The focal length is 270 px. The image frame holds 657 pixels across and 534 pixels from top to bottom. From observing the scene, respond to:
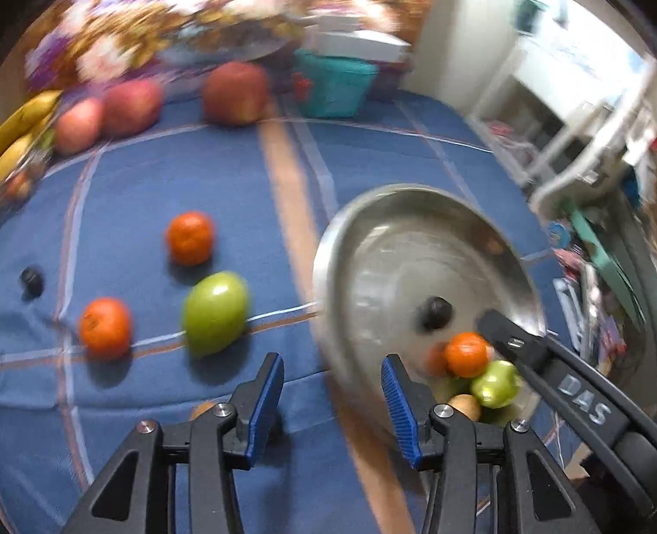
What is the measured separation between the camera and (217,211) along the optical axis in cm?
19.7

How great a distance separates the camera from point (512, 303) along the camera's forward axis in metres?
0.229

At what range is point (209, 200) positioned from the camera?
0.200m

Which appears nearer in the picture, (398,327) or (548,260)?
(398,327)

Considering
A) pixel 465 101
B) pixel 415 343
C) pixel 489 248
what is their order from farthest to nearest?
pixel 465 101
pixel 489 248
pixel 415 343

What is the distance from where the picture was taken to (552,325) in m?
0.251

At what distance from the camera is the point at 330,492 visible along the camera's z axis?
0.411 ft

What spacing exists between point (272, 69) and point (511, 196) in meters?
0.411

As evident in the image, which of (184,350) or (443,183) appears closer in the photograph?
(184,350)

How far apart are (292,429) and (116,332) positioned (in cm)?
12.5

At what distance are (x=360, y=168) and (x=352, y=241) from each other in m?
0.108

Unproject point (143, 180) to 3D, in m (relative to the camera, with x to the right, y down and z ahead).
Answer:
(-0.170, -0.084, 0.194)

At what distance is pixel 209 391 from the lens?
140 millimetres

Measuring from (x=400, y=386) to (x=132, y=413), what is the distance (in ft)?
0.534

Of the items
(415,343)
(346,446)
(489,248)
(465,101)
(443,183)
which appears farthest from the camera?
(465,101)

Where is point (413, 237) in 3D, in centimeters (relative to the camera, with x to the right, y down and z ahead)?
(7.9, -2.8, 23.8)

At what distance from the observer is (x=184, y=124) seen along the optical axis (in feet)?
0.796

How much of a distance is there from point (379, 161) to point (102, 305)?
29.0 centimetres

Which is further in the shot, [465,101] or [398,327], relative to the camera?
[465,101]

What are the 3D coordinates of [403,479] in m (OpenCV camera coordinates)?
(0.053, 0.148, 0.138)

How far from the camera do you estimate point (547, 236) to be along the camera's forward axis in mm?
360

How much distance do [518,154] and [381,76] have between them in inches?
13.87

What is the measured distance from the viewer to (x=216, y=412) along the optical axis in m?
0.070
